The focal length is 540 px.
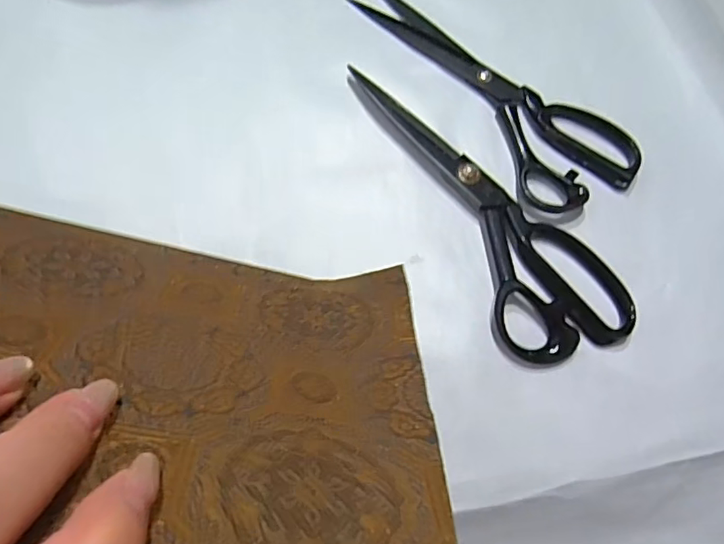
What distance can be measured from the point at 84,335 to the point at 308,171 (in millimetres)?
219

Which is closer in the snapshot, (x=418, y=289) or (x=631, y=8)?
(x=418, y=289)

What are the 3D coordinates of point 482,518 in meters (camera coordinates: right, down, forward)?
(0.066, 0.135, 0.296)

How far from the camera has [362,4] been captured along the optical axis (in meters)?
0.42

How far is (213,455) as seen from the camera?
6.05 inches

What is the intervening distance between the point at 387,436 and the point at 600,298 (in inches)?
8.43

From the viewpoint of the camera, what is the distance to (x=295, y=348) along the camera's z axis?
0.688 ft

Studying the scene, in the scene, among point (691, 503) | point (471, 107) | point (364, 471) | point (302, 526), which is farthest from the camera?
point (471, 107)

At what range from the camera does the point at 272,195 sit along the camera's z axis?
14.38 inches

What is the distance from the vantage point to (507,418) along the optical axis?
1.025ft

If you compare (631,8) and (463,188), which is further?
(631,8)

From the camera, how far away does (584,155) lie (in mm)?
368

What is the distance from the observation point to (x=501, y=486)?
0.984ft

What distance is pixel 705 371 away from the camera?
323 millimetres

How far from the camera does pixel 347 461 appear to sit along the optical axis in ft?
0.54

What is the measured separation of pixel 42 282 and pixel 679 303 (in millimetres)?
343

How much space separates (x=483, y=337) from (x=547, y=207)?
0.10m

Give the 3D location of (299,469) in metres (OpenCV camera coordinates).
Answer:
(-0.018, 0.057, 0.158)

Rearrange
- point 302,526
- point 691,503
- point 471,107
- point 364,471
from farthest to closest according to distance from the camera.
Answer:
point 471,107, point 691,503, point 364,471, point 302,526

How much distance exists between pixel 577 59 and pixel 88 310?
376 mm

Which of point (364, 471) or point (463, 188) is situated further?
point (463, 188)

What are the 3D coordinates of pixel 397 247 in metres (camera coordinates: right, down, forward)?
(0.023, -0.015, 0.345)

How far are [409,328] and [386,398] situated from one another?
4.5cm
